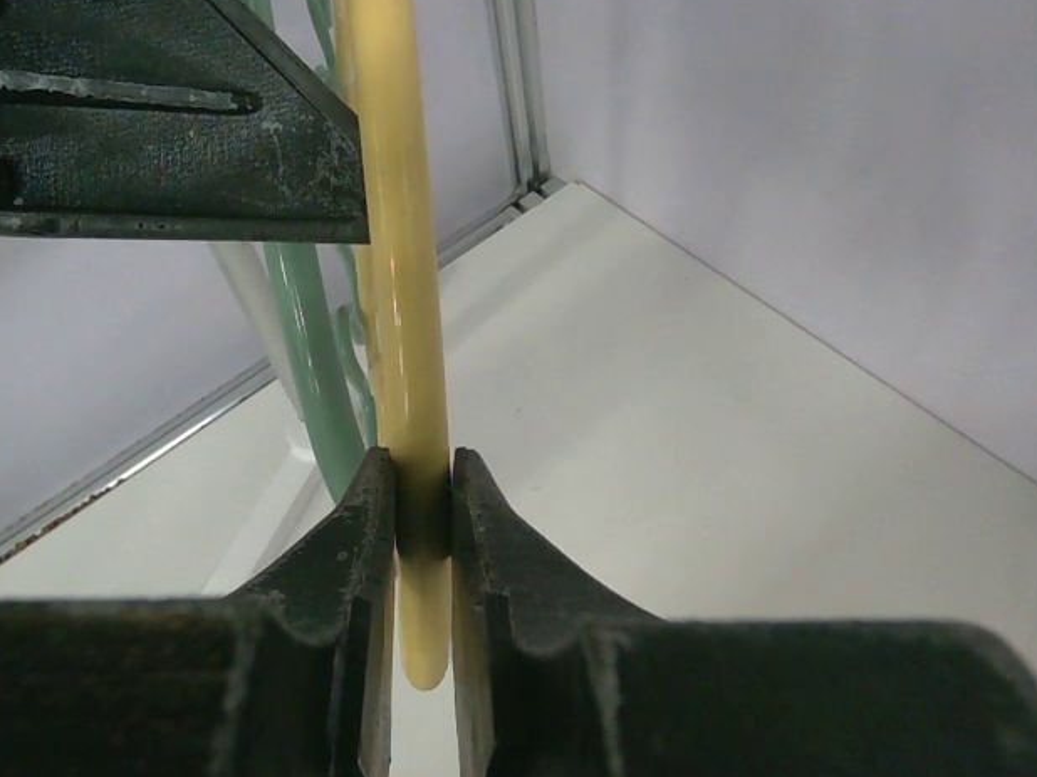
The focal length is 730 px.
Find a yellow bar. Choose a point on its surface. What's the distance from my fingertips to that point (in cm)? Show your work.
Where the fingertips would meet: at (427, 462), depth ≈ 14.9 cm
Yellow bar: at (401, 279), depth ≈ 11.9 cm
Ahead = object depth - fingertip depth = 11.9 - 14.9 = -3.0 cm
Right of the fingertips ≈ -0.4 cm
Down from the fingertips ≈ -3.3 cm
Total distance = sqrt(ahead^2 + right^2 + down^2) = sqrt((-3.0)^2 + (-0.4)^2 + (-3.3)^2) = 4.5 cm
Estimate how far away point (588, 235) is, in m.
0.69
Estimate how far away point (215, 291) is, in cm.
65.4
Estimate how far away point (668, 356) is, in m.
0.59
